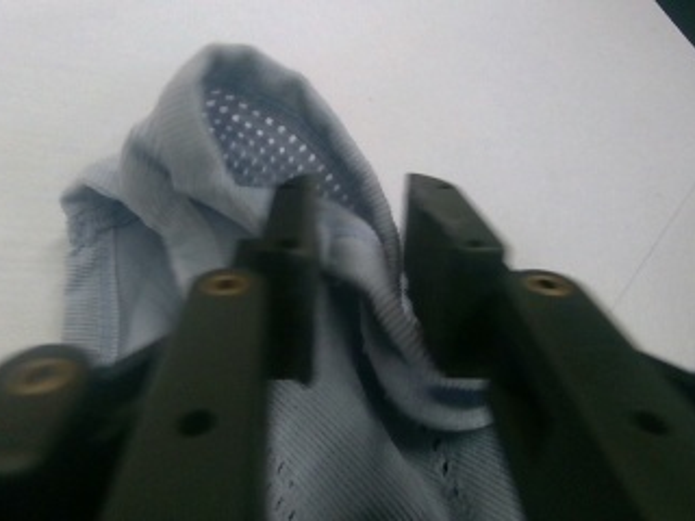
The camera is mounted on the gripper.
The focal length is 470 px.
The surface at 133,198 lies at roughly one hundred twenty millimetres from the camera.
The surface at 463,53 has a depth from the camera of two hundred thirty-seven millimetres.
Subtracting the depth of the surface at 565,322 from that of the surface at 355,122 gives one hundred twenty-one millimetres.
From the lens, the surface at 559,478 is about sixty-one millimetres away.
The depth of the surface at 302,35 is one hundred ninety-seven millimetres.
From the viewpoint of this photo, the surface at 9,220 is one hundred thirty millimetres away.
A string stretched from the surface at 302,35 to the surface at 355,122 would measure forty-four millimetres.
